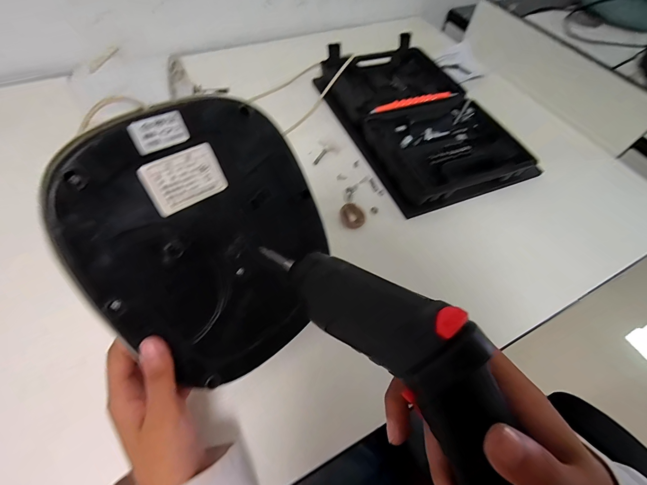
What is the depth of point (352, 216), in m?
0.40
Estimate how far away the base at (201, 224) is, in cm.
24.5
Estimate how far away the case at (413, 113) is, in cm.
51.2
